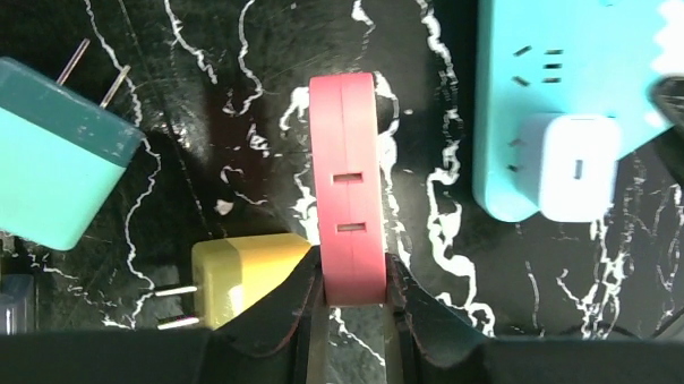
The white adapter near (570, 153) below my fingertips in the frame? No.
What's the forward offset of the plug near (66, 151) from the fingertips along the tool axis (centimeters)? 1.2 centimeters from the fingertips.
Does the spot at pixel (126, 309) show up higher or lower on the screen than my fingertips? In the photo, the spot at pixel (126, 309) appears lower than the fingertips.
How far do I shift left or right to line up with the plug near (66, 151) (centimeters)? That's 8.5 centimeters to the left.
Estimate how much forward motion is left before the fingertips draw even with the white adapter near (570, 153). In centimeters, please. Still 4.3 centimeters.
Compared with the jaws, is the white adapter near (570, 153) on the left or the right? Right, judging by the image.
